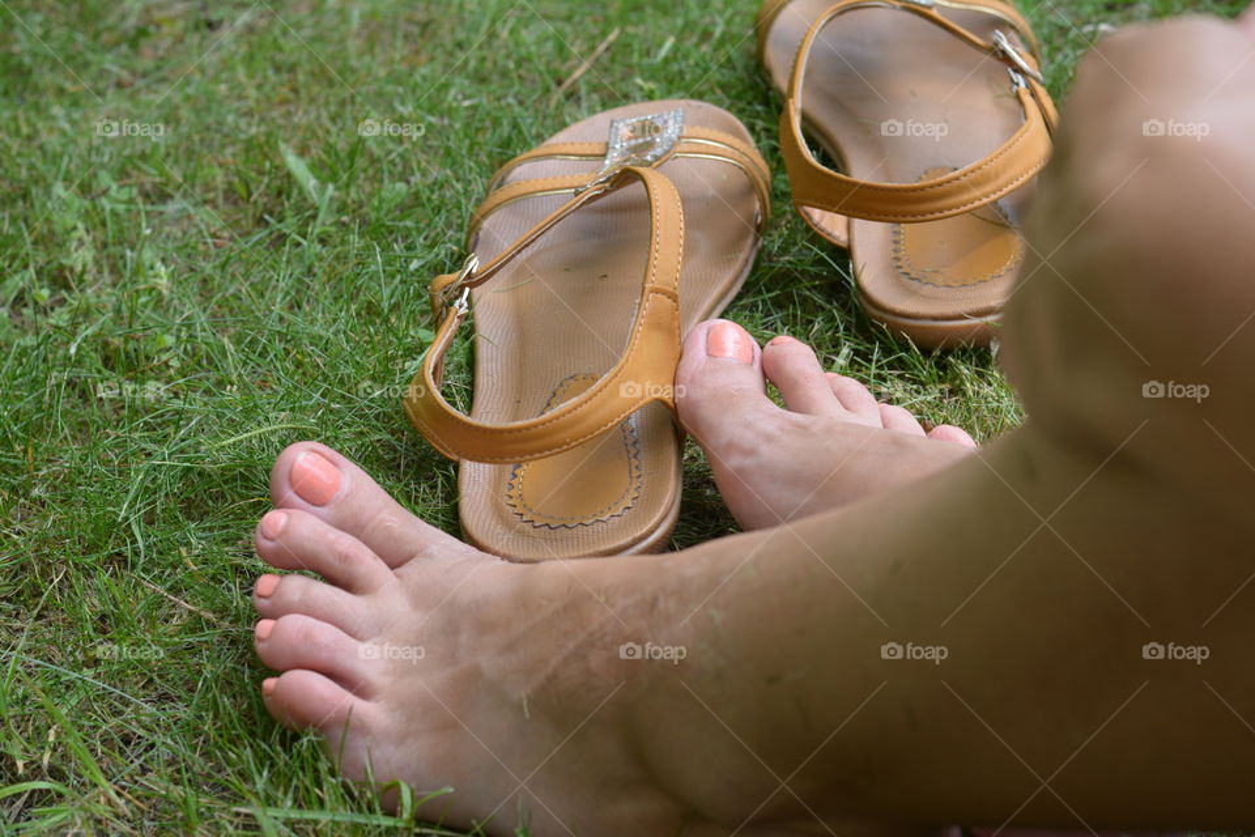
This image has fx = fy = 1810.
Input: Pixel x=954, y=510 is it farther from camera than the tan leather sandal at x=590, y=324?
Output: No
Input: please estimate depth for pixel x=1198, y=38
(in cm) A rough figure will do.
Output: 39cm
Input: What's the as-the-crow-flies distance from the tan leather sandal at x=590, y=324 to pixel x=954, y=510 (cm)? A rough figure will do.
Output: 21cm
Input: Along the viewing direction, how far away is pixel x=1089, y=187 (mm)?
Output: 384mm
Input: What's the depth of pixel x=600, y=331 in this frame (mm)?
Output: 601mm
